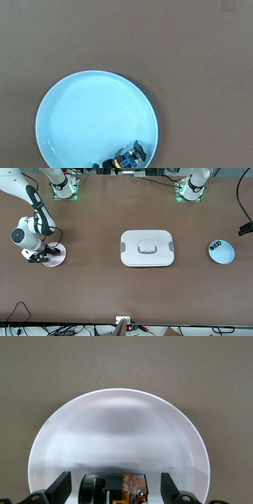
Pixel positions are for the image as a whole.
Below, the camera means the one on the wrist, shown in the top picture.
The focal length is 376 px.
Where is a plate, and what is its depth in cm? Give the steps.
Location: (78, 118)
Edge pixels: (35, 130), (158, 130)
Size in pixels = 158 - 35 = 123 px
Actual size ≈ 18.6 cm
Distance from the camera = focal length · actual size / size in pixels = 376 · 18.6 / 123 = 56.9 cm
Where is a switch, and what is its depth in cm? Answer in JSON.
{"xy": [120, 159], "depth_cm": 55.0}
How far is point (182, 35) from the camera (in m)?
0.550
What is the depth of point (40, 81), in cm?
56.6
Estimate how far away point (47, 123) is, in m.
0.570
